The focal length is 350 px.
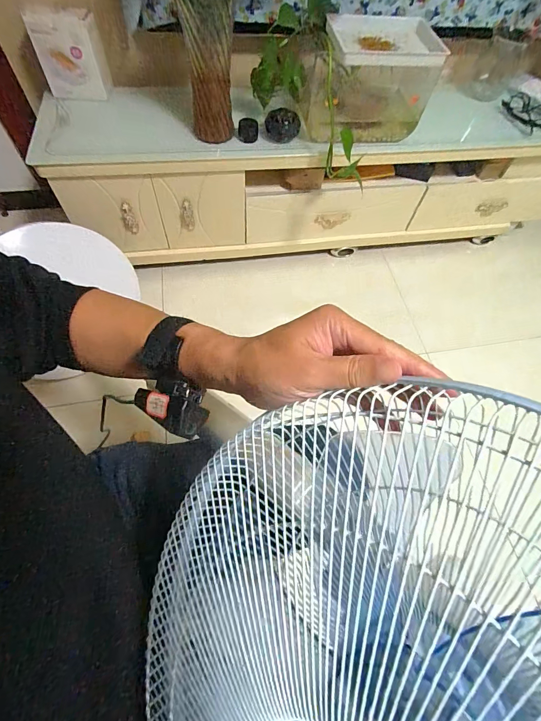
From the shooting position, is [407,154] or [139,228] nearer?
[407,154]

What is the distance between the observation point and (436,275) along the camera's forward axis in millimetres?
1371

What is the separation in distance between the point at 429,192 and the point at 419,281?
0.367 m

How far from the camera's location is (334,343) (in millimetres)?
252

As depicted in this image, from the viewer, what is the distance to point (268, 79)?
2.631 feet

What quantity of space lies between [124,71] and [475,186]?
1144 mm

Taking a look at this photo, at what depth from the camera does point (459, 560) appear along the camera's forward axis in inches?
10.15

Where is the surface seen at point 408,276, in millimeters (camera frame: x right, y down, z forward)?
(542, -351, 1344)

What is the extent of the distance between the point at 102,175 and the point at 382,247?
3.126 ft

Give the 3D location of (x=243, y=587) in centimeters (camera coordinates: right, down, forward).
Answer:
(-2.2, 17.9, 30.5)

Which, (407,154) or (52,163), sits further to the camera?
(407,154)

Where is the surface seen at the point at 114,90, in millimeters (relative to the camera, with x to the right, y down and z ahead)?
(-429, -757, 903)

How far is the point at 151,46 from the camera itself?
0.867 meters

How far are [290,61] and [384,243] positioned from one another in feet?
2.107

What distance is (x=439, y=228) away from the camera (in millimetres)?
1205

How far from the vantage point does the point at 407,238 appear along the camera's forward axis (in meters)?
1.225

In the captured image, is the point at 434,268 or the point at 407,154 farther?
the point at 434,268

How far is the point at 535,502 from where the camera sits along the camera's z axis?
24.6 cm

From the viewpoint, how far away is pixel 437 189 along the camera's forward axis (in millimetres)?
1079

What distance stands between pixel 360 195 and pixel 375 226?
14.8cm

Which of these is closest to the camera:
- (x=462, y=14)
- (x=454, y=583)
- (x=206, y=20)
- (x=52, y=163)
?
(x=454, y=583)

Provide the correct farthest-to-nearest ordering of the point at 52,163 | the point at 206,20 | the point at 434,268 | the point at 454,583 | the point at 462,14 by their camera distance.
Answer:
the point at 434,268
the point at 462,14
the point at 52,163
the point at 206,20
the point at 454,583

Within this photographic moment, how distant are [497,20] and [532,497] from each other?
1382 millimetres
